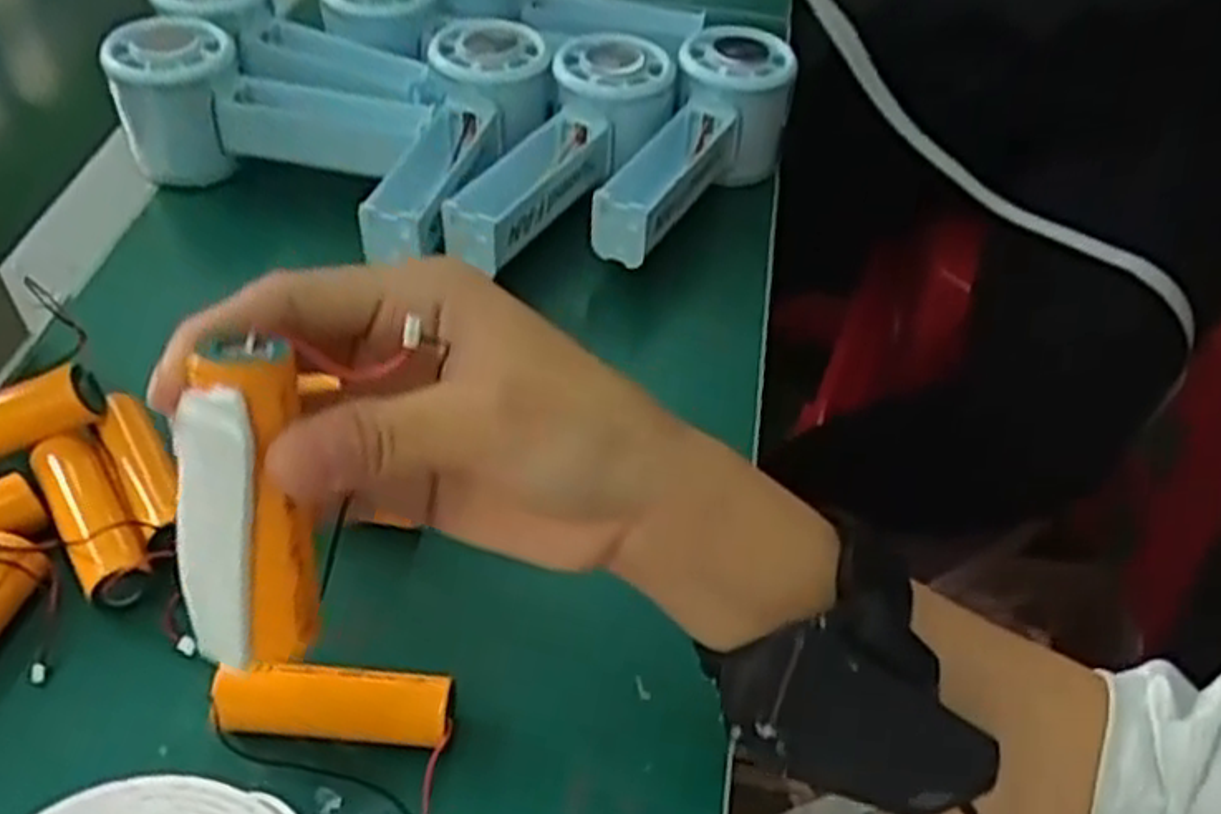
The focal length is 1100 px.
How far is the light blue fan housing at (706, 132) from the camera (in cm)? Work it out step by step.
Endpoints: (769, 32), (631, 269)
True span ≈ 13.4 cm
Span in pixels = √((769 − 631)² + (269 − 32)²) = 274 px
Depth = focal length × true span ÷ span in pixels = 1100 × 13.4 ÷ 274 = 53.8 cm
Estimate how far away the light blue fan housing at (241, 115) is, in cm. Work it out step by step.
Endpoints: (113, 105), (427, 107)
True span ≈ 15.1 cm
Span in pixels = √((427 − 113)² + (107 − 105)²) = 314 px
Depth = focal length × true span ÷ span in pixels = 1100 × 15.1 ÷ 314 = 52.9 cm
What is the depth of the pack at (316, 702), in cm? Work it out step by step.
Endpoints: (209, 696), (452, 716)
True span ≈ 7.6 cm
Span in pixels = √((452 − 209)² + (716 − 696)²) = 244 px
Depth = focal length × true span ÷ span in pixels = 1100 × 7.6 ÷ 244 = 34.3 cm
